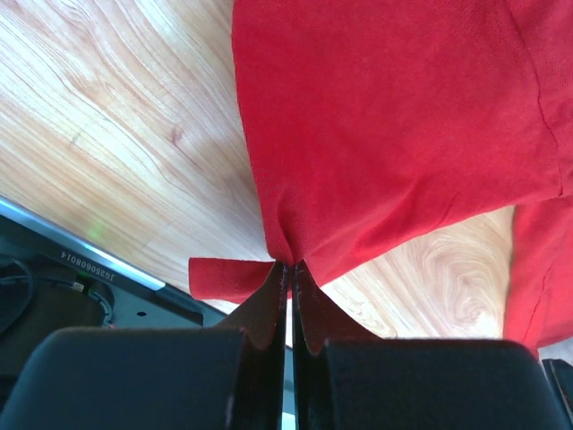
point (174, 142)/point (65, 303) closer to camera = point (174, 142)
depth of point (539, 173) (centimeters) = 20.5
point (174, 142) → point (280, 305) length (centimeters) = 10.1
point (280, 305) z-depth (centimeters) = 9.2
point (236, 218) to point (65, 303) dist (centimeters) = 10.3
